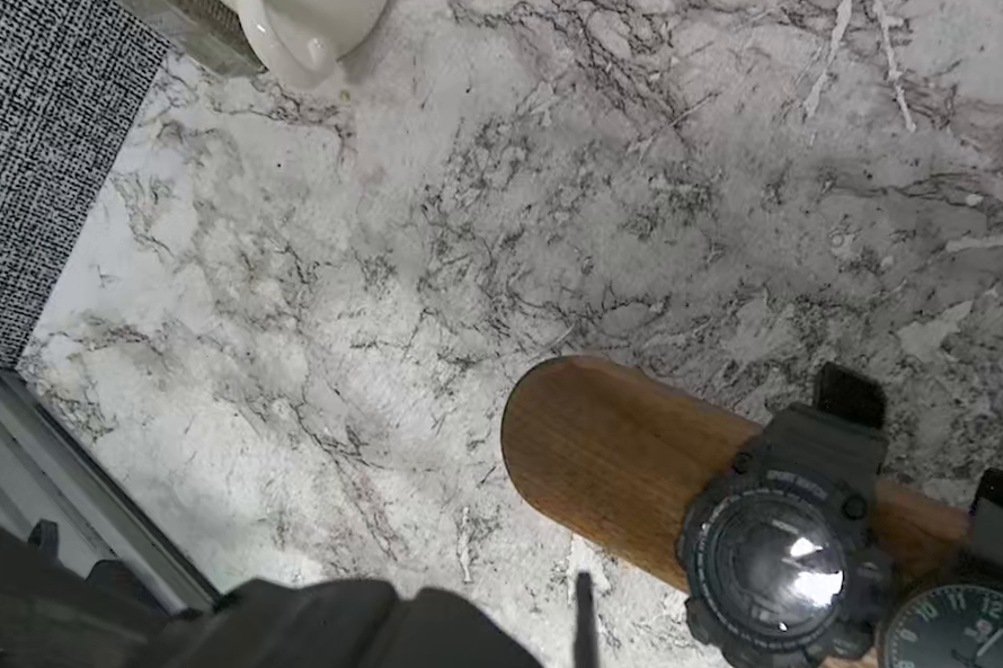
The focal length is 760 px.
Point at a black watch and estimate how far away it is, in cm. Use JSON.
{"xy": [786, 563], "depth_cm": 19.0}
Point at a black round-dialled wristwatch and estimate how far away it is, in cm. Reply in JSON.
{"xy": [973, 643], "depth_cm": 17.8}
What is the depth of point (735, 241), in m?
0.316
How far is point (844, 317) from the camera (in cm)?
29.2
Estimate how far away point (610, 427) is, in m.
0.230
